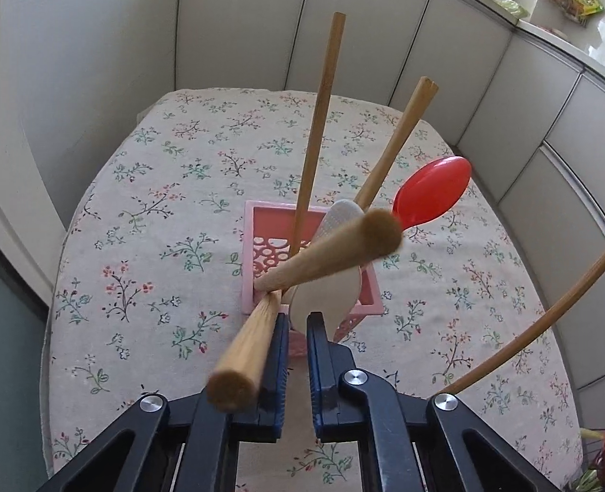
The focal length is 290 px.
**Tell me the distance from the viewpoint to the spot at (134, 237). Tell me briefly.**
Roughly 26.0 cm from the viewpoint.

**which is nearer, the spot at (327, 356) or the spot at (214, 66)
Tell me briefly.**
The spot at (327, 356) is the nearer one.

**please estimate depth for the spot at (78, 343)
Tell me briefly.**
About 17.9 cm.

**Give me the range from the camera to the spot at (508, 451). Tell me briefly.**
It's 4.3 cm away.

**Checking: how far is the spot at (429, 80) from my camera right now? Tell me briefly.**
It's roughly 15.4 cm from the lens.

